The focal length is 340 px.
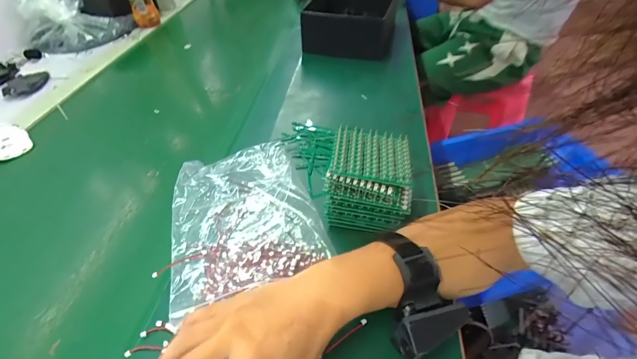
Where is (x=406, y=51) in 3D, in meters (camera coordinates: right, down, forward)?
(0.205, -0.299, 0.792)

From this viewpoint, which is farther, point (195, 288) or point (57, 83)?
point (57, 83)

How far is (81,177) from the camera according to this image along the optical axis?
607mm

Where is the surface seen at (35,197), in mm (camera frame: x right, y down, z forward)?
(-481, 31, 576)

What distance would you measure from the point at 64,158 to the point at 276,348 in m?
0.57

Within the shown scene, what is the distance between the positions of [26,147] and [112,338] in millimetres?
411

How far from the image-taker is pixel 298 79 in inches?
26.97

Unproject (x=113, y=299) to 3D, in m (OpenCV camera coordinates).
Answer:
(-0.221, 0.129, 0.365)

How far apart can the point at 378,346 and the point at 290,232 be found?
6.24 inches

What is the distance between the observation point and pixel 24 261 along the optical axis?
576 millimetres

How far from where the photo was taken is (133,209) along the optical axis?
448 millimetres

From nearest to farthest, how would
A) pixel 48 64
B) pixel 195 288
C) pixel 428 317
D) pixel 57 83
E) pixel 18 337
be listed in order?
pixel 428 317
pixel 195 288
pixel 18 337
pixel 57 83
pixel 48 64

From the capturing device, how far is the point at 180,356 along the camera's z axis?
0.25 m

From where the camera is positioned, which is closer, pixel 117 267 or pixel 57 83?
pixel 117 267

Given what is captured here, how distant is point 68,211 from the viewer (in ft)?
1.98

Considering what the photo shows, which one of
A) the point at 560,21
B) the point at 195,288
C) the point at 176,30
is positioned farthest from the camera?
the point at 560,21

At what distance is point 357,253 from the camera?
0.30 m

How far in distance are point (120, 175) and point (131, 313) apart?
1.167 feet

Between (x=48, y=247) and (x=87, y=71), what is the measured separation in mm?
415

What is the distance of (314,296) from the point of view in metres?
0.27

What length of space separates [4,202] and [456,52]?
4.296ft

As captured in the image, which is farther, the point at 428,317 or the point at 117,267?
the point at 117,267

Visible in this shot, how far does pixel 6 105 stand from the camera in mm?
676
